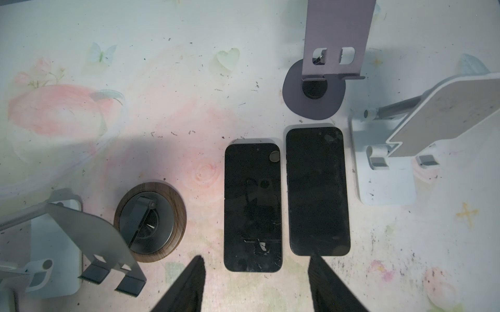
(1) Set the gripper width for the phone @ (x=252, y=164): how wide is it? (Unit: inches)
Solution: 2.8 in.
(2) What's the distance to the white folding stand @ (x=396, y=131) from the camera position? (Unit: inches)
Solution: 6.1 in.
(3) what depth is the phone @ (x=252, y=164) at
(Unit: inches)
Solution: 9.1 in.
